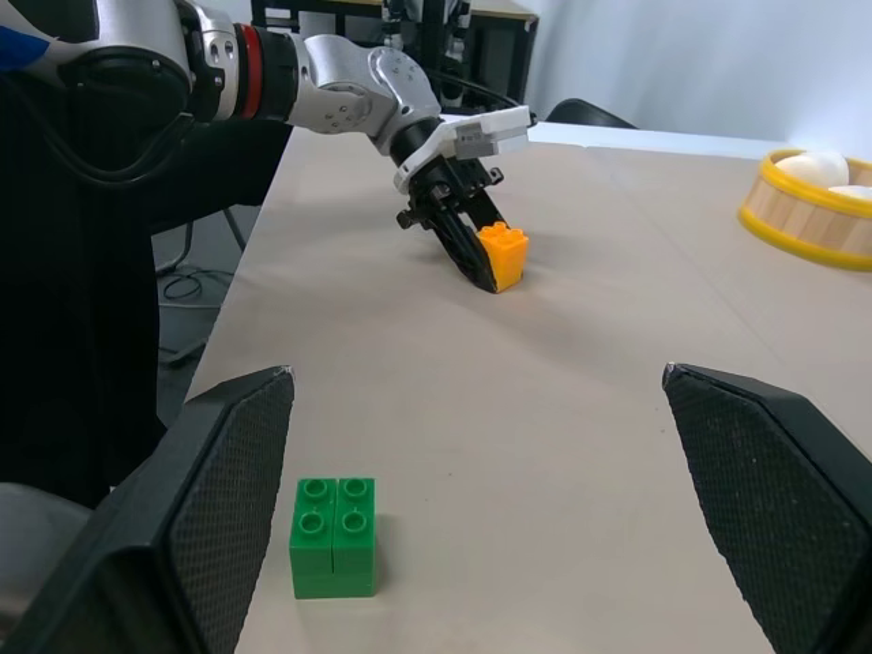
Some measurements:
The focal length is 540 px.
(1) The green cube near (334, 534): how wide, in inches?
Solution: 1.2 inches.
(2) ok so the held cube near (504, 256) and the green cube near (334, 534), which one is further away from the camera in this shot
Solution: The held cube.
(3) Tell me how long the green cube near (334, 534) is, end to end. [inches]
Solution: 1.8 inches.
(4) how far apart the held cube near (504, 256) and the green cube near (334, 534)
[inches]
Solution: 9.8 inches.
